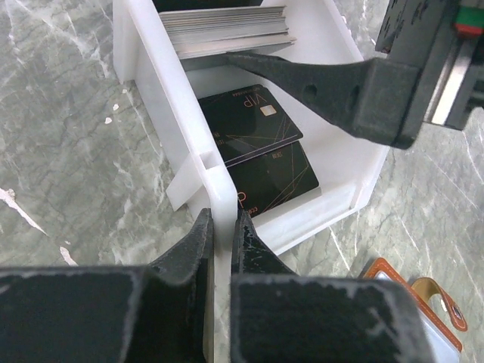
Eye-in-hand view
What forward advance puts the fingertips level with the white plastic box near (x=346, y=162)? -> 2.3 inches
State the distance between the gripper fingertips and the dark card near (x=249, y=125). -> 3.4 inches
Must the end effector translate rightward to align with the white plastic box near (x=346, y=162)? -> yes
